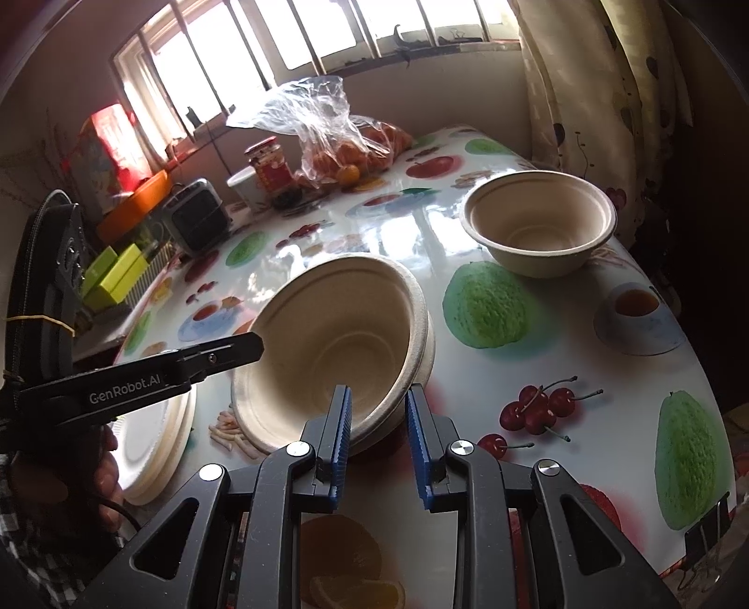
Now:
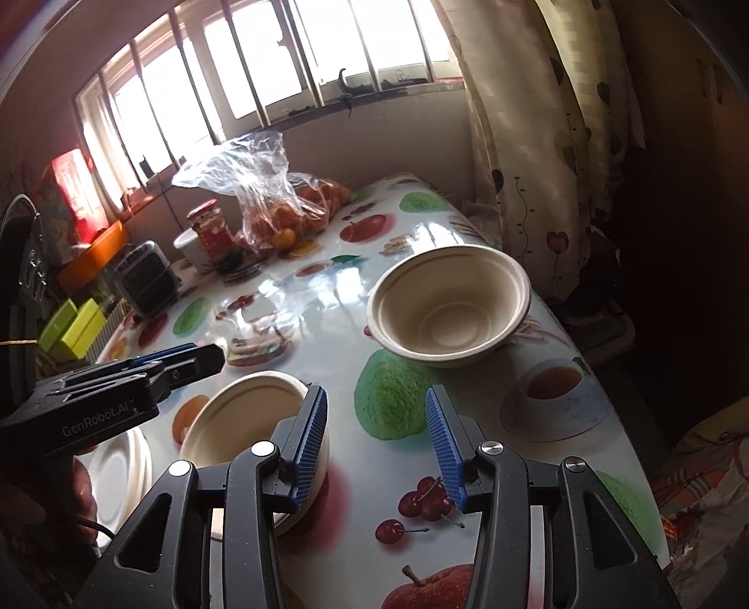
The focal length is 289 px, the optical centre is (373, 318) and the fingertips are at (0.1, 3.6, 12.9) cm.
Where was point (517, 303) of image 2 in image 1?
[603, 222]
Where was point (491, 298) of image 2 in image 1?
[573, 221]
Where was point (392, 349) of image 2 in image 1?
[493, 246]
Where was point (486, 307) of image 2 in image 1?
[567, 230]
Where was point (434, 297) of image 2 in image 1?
[518, 218]
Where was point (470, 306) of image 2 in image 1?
[552, 229]
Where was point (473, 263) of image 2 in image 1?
[556, 188]
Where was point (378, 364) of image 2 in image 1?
[465, 277]
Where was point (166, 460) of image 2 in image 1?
[213, 395]
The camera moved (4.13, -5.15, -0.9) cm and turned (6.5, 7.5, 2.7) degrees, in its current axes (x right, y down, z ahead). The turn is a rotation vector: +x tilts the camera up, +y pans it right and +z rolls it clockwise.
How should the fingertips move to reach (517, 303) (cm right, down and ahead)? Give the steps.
In image 1: (603, 222)
Lens distortion: too large to triangulate
Depth by eye: about 19.4 cm
Right of the camera: about 10.6 cm
Down from the camera: about -1.1 cm
From the fingertips = (right, down, depth) - fingertips = (10.6, -1.1, 19.4) - (0.1, 3.6, 12.9) = (10.5, -4.7, 6.5) cm
If I closed now, would that point be between the fingertips? no
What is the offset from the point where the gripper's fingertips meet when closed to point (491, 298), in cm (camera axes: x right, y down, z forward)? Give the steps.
In image 1: (573, 221)
Lens distortion: too large to triangulate
Depth by eye: about 24.1 cm
Right of the camera: about 10.4 cm
Down from the camera: about -1.8 cm
From the fingertips = (right, down, depth) - fingertips = (10.4, -1.8, 24.1) - (0.1, 3.6, 12.9) = (10.3, -5.4, 11.2) cm
If I closed now, would that point be between the fingertips? no
